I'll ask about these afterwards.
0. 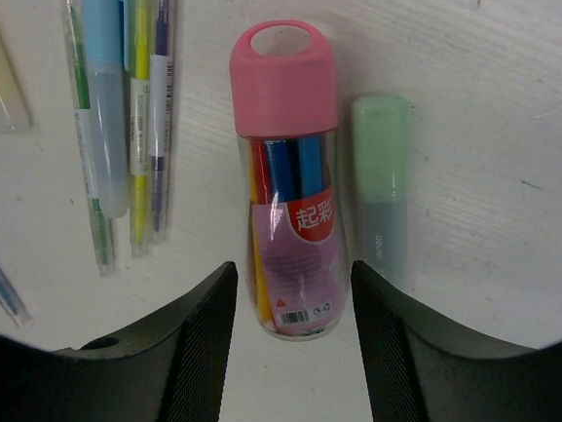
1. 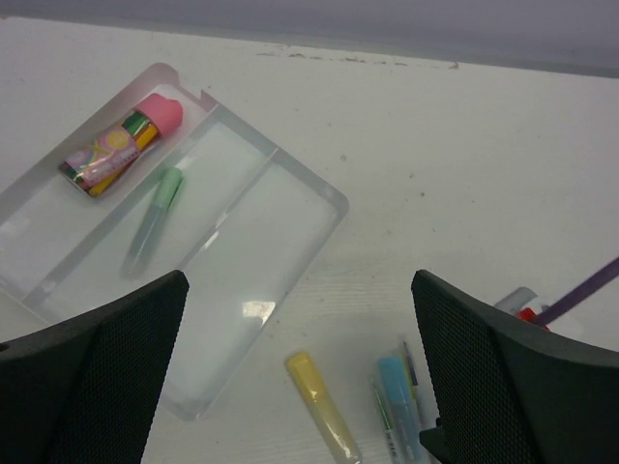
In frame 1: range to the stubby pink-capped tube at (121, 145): 36 cm
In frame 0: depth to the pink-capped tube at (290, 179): 15 cm
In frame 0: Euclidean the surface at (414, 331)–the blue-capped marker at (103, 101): 17 cm
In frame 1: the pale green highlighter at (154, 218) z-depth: 38 cm
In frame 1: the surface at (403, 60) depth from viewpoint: 52 cm
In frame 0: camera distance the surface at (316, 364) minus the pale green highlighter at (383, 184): 7 cm
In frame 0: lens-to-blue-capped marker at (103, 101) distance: 18 cm
